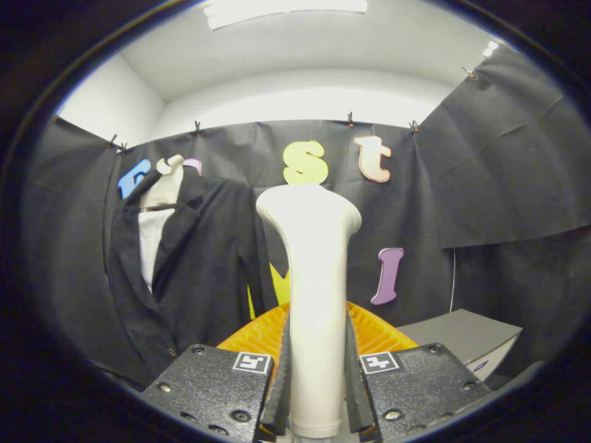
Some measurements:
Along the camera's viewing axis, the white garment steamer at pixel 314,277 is 119 mm out.
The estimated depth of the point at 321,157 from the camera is 861 mm.
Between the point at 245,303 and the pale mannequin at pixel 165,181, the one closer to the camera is the point at 245,303.
